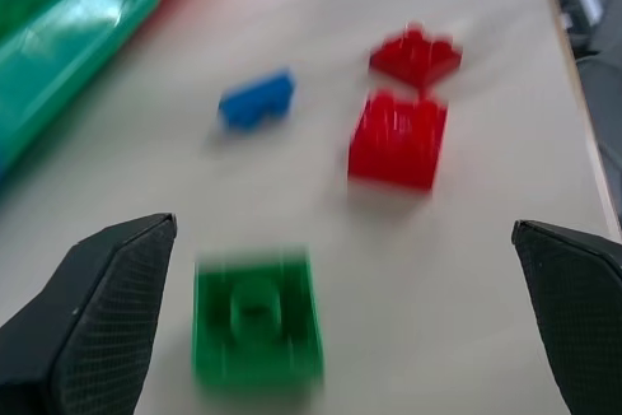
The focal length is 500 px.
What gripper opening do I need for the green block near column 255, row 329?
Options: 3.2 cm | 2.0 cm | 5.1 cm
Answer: 3.2 cm
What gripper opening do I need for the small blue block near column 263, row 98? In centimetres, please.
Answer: 1.6 cm
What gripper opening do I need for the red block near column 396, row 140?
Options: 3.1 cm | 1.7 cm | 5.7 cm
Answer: 3.1 cm
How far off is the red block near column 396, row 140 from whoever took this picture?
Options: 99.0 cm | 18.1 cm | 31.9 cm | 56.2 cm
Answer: 18.1 cm
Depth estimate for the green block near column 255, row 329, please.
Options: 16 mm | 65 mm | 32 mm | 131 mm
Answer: 131 mm
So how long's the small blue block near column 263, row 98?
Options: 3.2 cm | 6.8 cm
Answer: 3.2 cm
